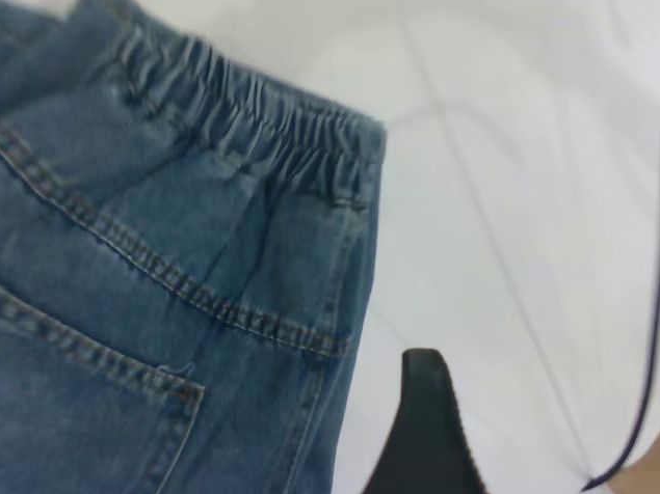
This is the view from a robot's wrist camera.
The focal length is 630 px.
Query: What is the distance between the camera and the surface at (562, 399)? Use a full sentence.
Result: Judging by eye, the surface at (562, 399) is 18.0in from the camera.
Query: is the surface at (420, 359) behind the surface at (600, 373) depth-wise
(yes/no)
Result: No
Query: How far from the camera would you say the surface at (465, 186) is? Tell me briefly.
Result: The depth of the surface at (465, 186) is 17.3in.
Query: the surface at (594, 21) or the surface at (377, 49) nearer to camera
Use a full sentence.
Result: Of the surface at (594, 21) and the surface at (377, 49), the one in front from the camera's view is the surface at (377, 49).
